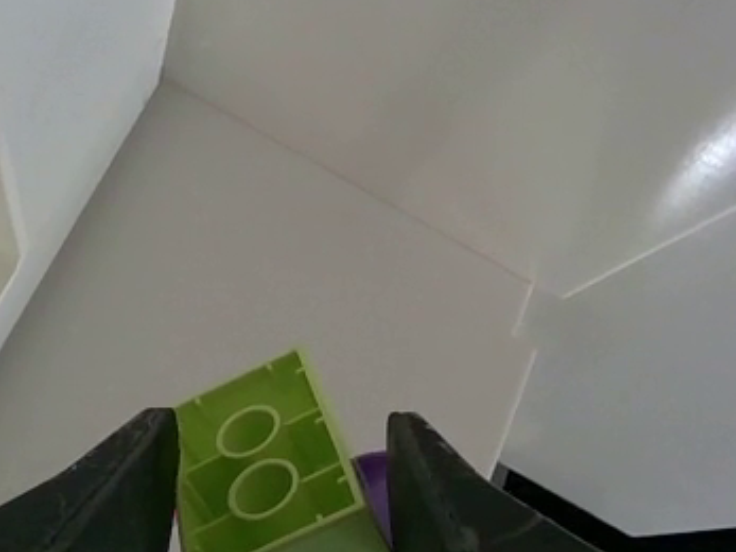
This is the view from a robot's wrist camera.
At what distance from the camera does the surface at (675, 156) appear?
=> 74.5 centimetres
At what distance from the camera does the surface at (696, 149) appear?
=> 72.7 centimetres
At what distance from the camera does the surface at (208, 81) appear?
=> 91.3 centimetres
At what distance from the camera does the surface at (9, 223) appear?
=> 32.6 centimetres
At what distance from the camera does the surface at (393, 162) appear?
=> 91.3 centimetres
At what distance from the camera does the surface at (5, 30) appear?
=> 39.3 centimetres
